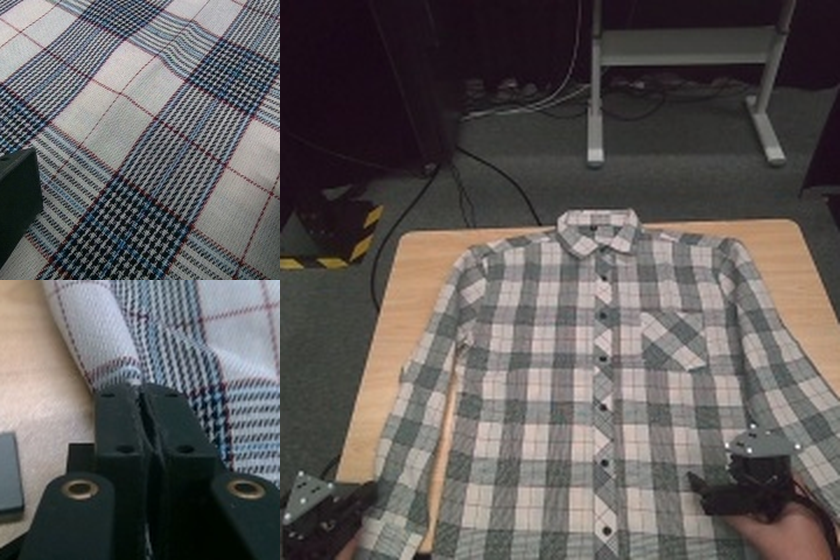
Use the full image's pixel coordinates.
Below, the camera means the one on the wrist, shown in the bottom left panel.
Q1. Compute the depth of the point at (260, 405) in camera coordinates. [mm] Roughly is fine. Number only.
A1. 124

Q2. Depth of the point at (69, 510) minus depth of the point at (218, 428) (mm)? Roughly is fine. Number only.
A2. -53

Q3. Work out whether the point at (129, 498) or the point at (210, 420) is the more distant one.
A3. point at (210, 420)

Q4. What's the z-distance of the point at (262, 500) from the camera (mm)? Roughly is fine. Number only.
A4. 72

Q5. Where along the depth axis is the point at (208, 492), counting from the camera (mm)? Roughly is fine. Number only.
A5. 75

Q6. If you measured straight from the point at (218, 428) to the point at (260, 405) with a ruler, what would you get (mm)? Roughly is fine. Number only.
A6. 14

